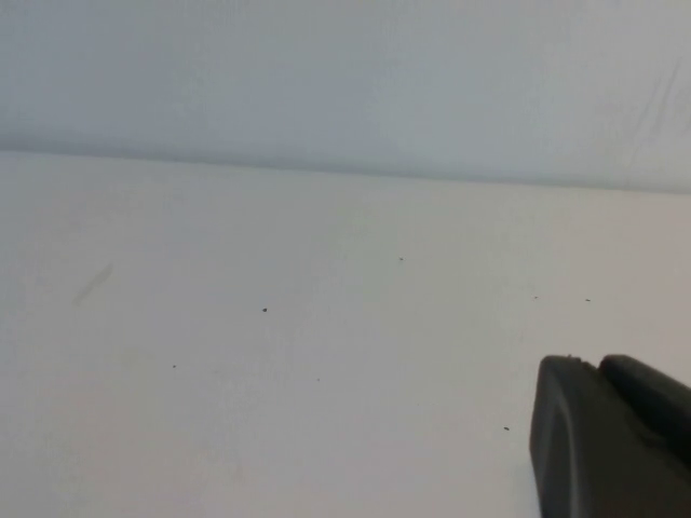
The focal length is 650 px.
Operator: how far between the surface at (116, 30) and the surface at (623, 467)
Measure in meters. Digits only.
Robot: 0.699
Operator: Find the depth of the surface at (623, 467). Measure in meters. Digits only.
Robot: 0.077
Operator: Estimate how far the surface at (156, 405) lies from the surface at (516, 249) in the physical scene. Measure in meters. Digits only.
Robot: 0.344
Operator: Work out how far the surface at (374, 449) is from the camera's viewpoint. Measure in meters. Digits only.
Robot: 0.353
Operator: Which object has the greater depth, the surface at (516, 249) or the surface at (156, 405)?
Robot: surface at (516, 249)
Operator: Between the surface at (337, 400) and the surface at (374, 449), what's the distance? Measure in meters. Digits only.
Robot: 0.045
